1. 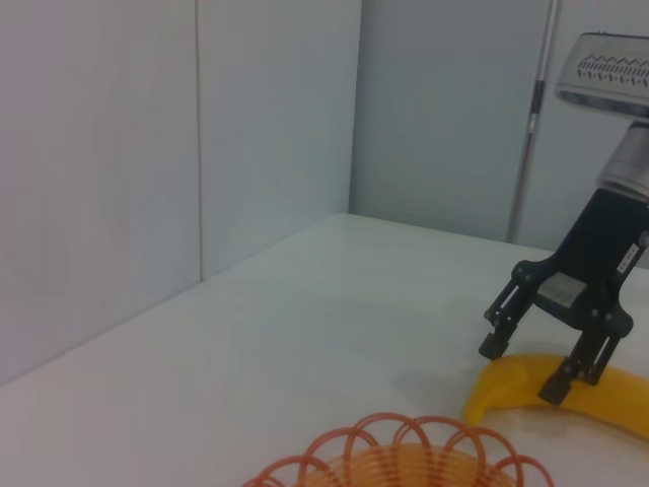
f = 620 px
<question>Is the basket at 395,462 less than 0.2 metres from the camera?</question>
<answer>no</answer>
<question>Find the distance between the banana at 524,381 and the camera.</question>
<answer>0.443 metres</answer>
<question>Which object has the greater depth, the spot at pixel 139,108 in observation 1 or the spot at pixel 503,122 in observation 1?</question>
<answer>the spot at pixel 503,122 in observation 1</answer>
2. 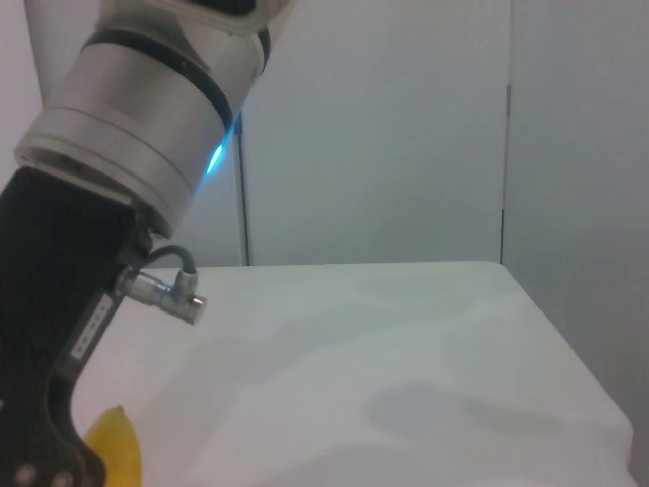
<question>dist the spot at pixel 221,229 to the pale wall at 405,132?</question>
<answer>0.284 metres</answer>
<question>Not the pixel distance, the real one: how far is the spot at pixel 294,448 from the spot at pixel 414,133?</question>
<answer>0.518 metres</answer>
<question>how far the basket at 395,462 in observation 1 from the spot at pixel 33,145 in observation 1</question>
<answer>0.309 metres</answer>
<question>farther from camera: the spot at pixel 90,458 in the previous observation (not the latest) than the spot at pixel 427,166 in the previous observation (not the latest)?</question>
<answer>no</answer>
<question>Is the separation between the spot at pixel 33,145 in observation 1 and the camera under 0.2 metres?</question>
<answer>no</answer>
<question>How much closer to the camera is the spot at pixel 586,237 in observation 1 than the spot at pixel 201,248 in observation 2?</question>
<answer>0.451 metres</answer>
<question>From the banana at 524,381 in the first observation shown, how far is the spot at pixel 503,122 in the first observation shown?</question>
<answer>0.505 metres</answer>
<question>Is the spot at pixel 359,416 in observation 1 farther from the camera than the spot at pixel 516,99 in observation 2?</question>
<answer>no</answer>
